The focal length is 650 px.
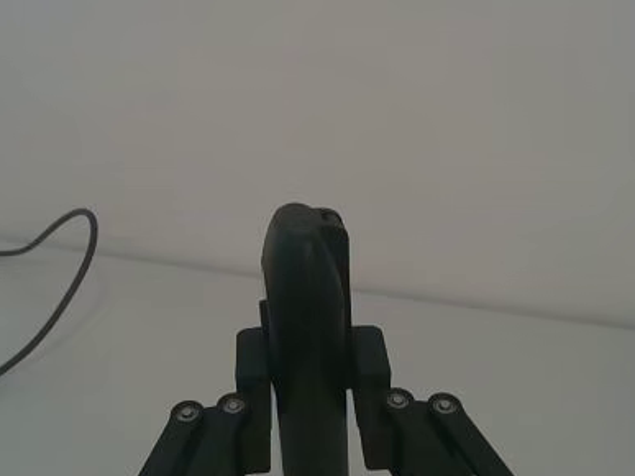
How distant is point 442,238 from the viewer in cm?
51.4

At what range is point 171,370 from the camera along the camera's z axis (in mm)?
421

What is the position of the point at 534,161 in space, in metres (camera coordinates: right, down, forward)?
(0.155, -0.055, 0.469)

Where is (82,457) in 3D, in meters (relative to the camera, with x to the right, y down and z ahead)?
(-0.131, 0.122, 0.354)

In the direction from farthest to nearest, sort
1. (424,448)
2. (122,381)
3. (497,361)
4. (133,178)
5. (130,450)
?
(133,178) > (497,361) > (122,381) > (130,450) > (424,448)

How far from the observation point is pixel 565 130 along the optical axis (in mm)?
453

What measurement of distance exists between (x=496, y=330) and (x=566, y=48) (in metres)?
0.200

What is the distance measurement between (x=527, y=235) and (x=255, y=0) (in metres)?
0.267

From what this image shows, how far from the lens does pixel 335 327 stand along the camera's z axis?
162mm

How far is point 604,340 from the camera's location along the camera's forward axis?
47.3 cm

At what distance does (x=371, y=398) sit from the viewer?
0.156 m

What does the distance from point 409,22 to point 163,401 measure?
29.7 centimetres

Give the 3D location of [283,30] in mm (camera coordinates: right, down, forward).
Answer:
(-25, -149, 461)

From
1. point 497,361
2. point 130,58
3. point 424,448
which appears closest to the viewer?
point 424,448

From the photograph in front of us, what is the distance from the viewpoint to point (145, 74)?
501 millimetres

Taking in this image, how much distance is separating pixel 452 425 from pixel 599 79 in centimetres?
35.8

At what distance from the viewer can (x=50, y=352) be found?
16.80 inches

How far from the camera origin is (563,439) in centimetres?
39.2

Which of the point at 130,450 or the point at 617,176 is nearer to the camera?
the point at 130,450

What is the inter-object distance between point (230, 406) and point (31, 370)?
311mm

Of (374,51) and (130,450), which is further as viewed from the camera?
(374,51)

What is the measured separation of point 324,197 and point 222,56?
0.135 metres
